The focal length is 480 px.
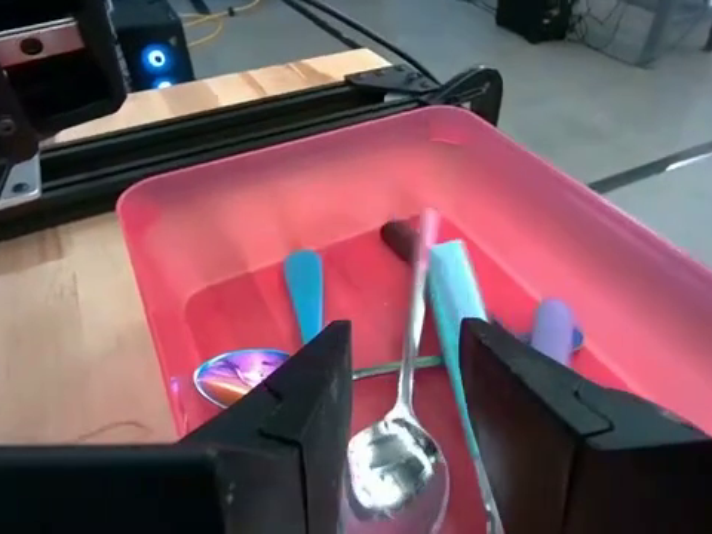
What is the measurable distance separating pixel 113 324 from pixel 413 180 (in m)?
0.19

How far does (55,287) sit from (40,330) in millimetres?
32

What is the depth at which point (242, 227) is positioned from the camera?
26.7 centimetres

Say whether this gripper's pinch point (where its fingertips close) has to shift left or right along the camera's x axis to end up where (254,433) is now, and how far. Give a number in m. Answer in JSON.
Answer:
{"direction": "left", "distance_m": 0.028}

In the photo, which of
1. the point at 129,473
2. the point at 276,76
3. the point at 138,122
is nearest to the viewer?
the point at 129,473

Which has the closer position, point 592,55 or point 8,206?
point 8,206

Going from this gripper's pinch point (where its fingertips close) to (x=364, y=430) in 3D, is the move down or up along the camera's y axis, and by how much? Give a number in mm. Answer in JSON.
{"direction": "down", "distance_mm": 46}

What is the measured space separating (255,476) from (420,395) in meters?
0.18

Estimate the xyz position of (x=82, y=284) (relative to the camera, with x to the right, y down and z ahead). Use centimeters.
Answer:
(-15.4, 1.0, 27.8)

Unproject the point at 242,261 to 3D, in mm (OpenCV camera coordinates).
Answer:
(-64, -3, 276)

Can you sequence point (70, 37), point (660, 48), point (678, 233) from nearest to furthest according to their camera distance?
point (70, 37), point (678, 233), point (660, 48)

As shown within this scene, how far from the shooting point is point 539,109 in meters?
2.30

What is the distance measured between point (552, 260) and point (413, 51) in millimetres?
2937

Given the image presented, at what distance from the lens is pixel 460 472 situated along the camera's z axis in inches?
7.51

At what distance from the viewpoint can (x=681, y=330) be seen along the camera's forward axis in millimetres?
200

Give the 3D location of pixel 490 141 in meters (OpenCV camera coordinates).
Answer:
(0.075, -0.070, 0.266)

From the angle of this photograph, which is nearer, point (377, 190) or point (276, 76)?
point (377, 190)

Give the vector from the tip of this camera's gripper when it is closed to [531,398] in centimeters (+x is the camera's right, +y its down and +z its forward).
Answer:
(1.2, 0.2, -3.4)

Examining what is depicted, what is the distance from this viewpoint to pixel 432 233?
28.9 centimetres

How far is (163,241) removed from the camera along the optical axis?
0.24 meters

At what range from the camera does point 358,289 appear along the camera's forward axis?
26.9 centimetres

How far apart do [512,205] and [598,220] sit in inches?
2.15

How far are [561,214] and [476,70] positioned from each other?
0.20 metres

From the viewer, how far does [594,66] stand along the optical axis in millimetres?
2705

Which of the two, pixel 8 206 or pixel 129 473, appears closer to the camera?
pixel 129 473

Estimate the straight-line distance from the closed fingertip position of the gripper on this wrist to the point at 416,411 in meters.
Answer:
0.11

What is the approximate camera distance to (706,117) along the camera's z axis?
7.284ft
